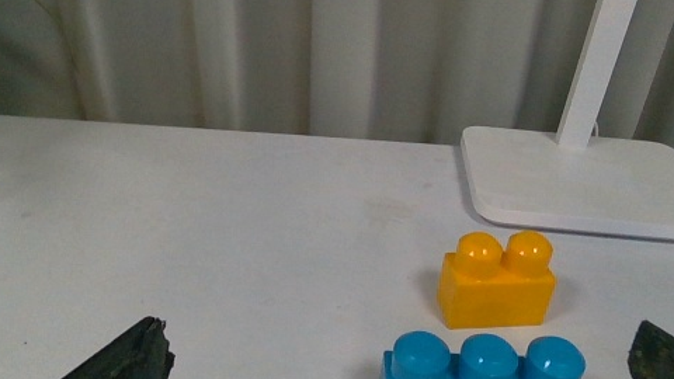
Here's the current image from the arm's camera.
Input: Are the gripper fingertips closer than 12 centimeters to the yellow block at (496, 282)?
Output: no
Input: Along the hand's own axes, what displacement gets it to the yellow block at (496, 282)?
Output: 8.4 centimeters to the right, then 12.8 centimeters down, then 20.0 centimeters forward
